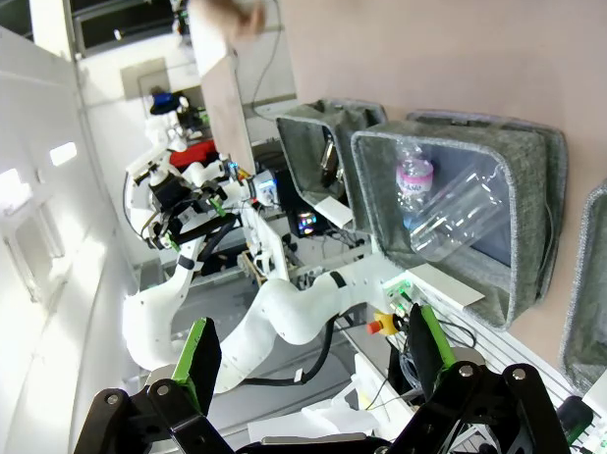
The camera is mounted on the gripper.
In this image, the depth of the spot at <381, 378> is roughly 105cm.
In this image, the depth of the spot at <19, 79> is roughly 251cm.
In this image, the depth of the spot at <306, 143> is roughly 84cm.
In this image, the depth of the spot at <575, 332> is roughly 27cm.
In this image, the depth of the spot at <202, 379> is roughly 11cm.
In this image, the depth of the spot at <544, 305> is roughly 38cm.
